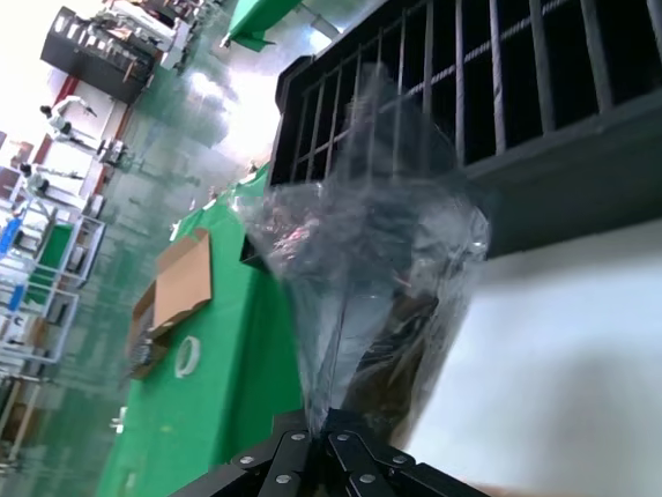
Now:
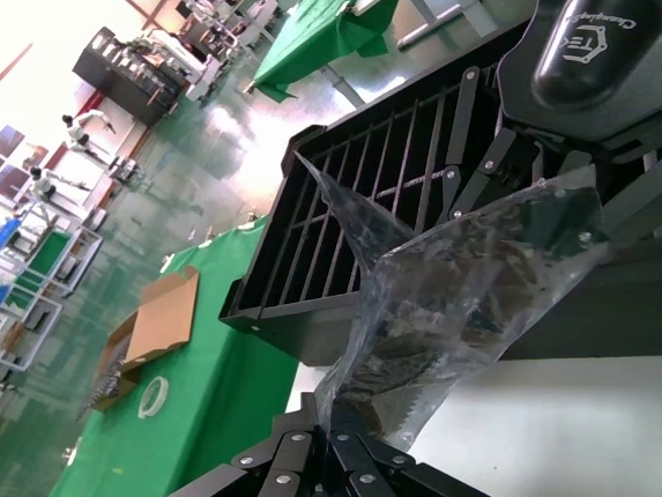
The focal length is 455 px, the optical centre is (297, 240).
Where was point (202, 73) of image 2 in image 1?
[173, 39]
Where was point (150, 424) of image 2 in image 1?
[189, 381]
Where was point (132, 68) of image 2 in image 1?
[100, 46]
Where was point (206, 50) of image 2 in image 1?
[172, 14]
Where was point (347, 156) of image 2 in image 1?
[340, 81]
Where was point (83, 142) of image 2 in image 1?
[66, 131]
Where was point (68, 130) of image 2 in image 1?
[49, 120]
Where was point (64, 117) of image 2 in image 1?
[42, 108]
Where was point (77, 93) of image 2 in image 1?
[50, 81]
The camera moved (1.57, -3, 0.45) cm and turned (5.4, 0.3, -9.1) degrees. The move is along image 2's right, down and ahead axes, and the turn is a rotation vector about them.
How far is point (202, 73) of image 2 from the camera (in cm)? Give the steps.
In image 1: (173, 39)
Lens distortion: small
Without the rotation = (173, 39) rotated by (-5.4, -0.3, 9.1) degrees = (204, 72)
Shift in x = 204 - 202 = 2 px, too small to triangulate
Depth ≈ 626.0 cm
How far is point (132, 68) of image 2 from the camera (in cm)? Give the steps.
In image 1: (100, 46)
Lens distortion: small
Without the rotation = (100, 46) rotated by (-5.4, -0.3, 9.1) degrees = (133, 67)
Shift in x = 133 - 132 = 1 px, too small to triangulate
Depth ≈ 718.8 cm
